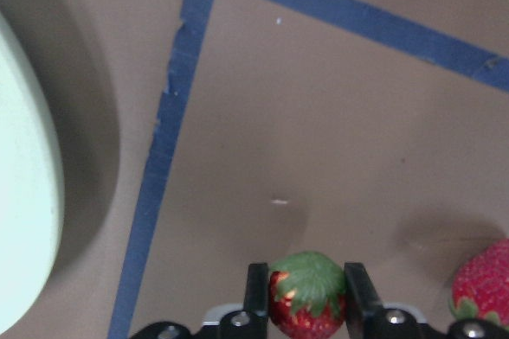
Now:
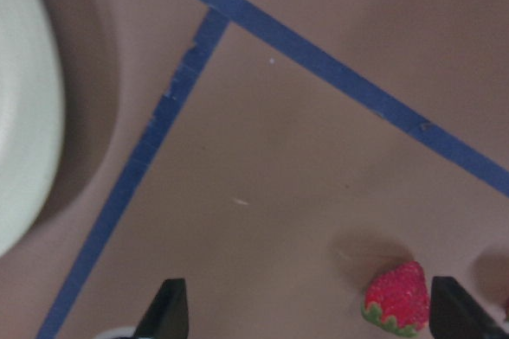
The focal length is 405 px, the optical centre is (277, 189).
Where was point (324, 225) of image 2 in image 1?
[383, 212]
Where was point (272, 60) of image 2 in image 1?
[279, 21]
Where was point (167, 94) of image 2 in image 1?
[166, 90]
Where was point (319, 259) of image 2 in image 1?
[385, 253]
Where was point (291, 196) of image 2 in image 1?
[335, 184]
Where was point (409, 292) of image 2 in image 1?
[508, 279]
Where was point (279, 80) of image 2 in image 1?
[292, 45]
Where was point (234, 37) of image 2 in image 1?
[227, 2]
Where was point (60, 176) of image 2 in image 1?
[76, 207]
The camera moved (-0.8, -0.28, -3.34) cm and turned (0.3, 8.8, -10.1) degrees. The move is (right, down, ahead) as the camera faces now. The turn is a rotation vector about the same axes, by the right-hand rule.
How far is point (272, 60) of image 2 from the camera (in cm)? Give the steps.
Match in image 1: (279, 21)
Lens distortion: small
Without the rotation = (279, 21) rotated by (-0.3, -8.8, 10.1) degrees = (246, 20)
Parallax in y = 20 - 60 = -40 px
Pixels from centre = 20 - 189 = -169 px
Depth = (focal length * move down - pixels from centre * move ahead) / parallax = (405 * (-0.28) - (-169) * (-3.34)) / (-40) = (-113.4 - 564.46) / (-40) = -677.86 / (-40) = 16.9 cm
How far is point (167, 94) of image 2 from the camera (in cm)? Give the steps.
Match in image 1: (166, 90)
Lens distortion: small
Without the rotation = (166, 90) rotated by (-0.3, -8.8, 10.1) degrees = (117, 63)
Parallax in x = 117 - 167 = -50 px
Pixels from centre = 117 - 277 = -160 px
Depth = (focal length * move right - pixels from centre * move ahead) / parallax = (405 * (-0.8) - (-160) * (-3.34)) / (-50) = (-324 - 534.4) / (-50) = -858.4 / (-50) = 17.2 cm
